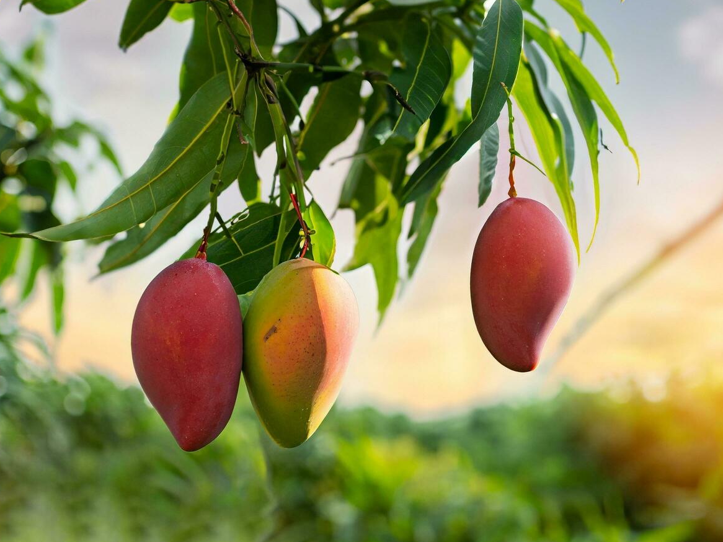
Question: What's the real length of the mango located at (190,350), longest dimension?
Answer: 115 mm.

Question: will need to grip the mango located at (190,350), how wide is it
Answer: 66 mm.

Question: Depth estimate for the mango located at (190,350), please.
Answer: 653 mm.

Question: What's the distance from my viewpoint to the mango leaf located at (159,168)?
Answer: 725 mm.

